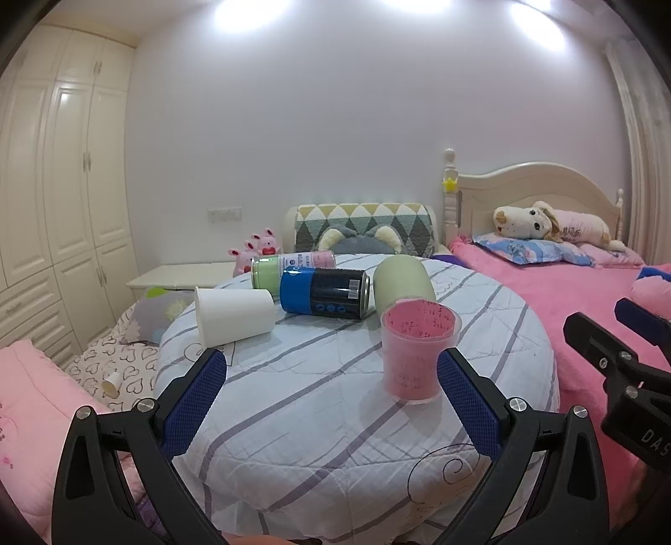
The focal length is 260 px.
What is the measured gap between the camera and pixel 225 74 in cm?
113.7

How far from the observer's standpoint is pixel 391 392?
0.642ft

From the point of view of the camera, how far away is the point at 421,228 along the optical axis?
114.9 centimetres

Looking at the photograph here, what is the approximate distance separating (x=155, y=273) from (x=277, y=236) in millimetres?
894

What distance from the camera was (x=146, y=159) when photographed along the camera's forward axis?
54.59 inches

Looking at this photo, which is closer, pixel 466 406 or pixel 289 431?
pixel 466 406

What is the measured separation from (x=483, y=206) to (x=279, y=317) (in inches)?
52.35

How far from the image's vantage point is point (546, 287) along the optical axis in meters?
0.67

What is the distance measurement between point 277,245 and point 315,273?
798 mm

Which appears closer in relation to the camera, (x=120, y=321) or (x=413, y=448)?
(x=413, y=448)

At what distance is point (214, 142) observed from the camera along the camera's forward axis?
4.287 feet

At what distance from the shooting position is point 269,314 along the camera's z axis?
0.28 meters

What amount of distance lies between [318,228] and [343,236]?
158 mm

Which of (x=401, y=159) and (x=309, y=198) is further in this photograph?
(x=309, y=198)

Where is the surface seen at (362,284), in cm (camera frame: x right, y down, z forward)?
(4.0, 1.0, 31.2)

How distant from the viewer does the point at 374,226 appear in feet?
3.87

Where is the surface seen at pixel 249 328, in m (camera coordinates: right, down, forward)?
(-0.089, 0.059, 0.273)
